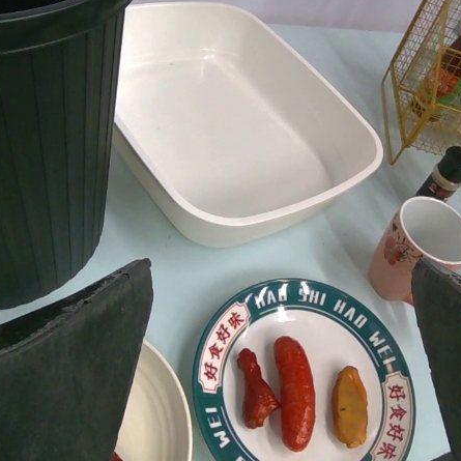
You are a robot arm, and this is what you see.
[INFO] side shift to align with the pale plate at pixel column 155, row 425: 3.9 inches to the left
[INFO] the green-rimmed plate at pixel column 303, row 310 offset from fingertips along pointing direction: 5.1 inches
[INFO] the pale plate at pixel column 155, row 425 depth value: 13.4 inches
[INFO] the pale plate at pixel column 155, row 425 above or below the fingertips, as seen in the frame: below
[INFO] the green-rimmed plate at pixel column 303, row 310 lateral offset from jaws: 0.7 inches to the right
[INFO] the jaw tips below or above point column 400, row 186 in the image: below
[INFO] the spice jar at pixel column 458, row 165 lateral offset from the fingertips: 7.9 inches to the right
